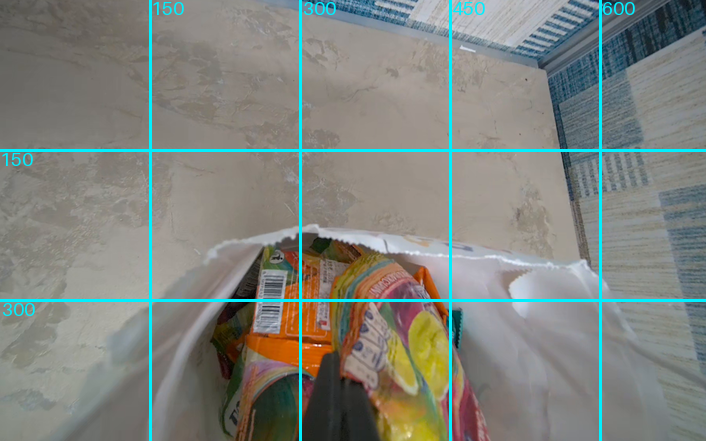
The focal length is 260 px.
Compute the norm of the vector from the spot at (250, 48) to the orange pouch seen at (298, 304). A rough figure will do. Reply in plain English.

Just about 347 millimeters.

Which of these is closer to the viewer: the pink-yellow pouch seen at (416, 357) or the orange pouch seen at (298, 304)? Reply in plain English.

Pretty sure it's the pink-yellow pouch.

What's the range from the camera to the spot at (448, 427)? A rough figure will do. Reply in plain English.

Depth: 93 millimeters.

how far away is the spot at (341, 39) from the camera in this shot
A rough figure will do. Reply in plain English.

Around 404 millimeters.

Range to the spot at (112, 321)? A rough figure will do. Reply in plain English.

I'd say 251 millimeters.

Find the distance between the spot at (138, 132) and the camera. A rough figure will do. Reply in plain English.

The depth is 284 millimeters.

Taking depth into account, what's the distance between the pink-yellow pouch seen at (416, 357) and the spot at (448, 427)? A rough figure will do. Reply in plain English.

They're about 22 millimeters apart.

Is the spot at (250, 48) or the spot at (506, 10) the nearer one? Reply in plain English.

That would be the spot at (250, 48).

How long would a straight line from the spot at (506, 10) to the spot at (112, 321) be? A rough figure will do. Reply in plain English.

About 712 millimeters apart.

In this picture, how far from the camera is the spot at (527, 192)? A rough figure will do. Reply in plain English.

Looks like 500 millimeters.

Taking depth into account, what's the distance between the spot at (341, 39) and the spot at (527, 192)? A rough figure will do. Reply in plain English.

Straight line: 408 millimeters.

